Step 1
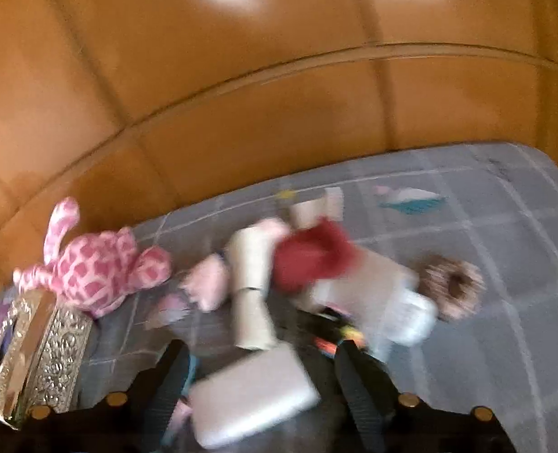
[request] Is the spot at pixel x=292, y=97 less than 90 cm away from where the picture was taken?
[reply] Yes
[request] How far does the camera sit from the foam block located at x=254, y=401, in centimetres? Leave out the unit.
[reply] 17.0
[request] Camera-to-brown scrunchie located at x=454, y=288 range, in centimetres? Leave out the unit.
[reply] 20.2
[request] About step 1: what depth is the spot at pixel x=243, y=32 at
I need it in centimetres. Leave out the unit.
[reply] 31.1
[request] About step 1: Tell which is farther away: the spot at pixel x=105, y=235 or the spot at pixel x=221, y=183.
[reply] spot at pixel x=221, y=183
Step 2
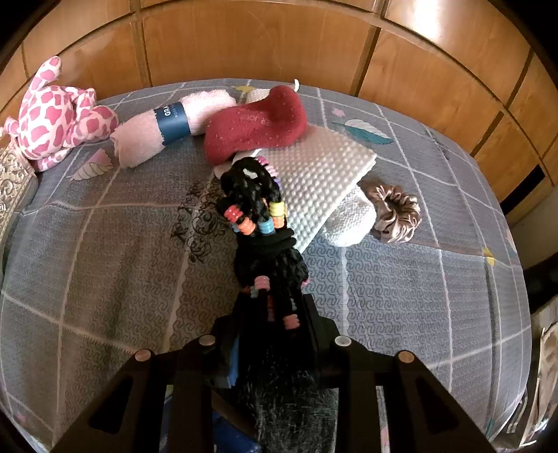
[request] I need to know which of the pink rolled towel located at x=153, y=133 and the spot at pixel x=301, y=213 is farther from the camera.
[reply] pink rolled towel located at x=153, y=133
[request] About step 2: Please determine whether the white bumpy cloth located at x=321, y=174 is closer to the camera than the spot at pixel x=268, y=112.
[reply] Yes
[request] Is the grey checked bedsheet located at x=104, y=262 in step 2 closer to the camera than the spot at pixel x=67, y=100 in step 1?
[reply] Yes
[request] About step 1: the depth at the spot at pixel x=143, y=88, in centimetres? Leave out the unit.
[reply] 34.4
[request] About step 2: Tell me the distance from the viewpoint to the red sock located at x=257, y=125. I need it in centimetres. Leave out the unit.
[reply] 13.5
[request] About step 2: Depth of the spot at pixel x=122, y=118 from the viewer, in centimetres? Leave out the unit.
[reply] 20.0
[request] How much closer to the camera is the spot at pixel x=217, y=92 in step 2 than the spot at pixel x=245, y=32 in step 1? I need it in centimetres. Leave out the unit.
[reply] 14.7
